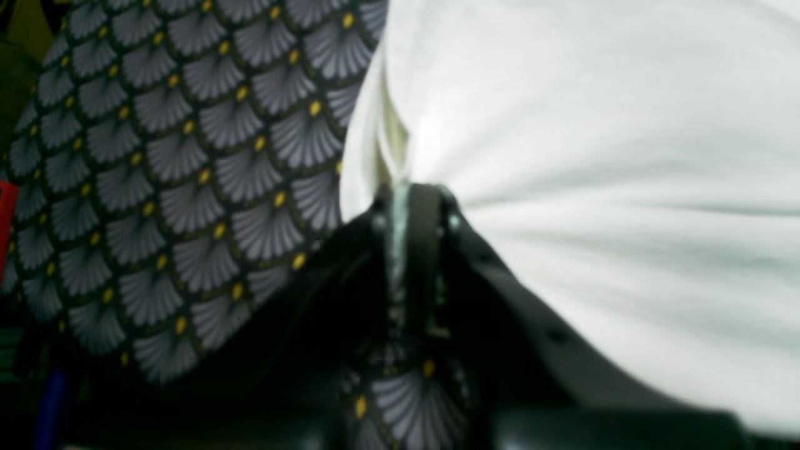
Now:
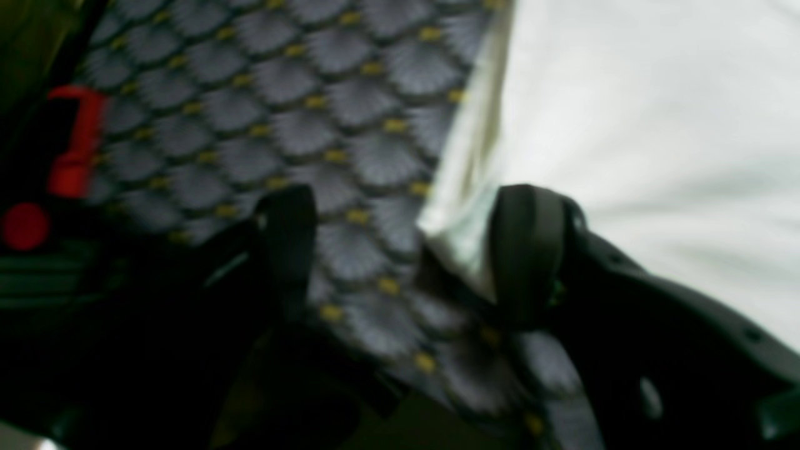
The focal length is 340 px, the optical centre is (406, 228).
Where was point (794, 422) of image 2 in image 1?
on the gripper
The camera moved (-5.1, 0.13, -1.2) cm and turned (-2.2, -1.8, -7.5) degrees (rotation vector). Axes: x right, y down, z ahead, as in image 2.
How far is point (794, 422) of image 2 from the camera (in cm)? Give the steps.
In image 1: it moves with the camera, so can't triangulate
Depth ~ 4.2 cm
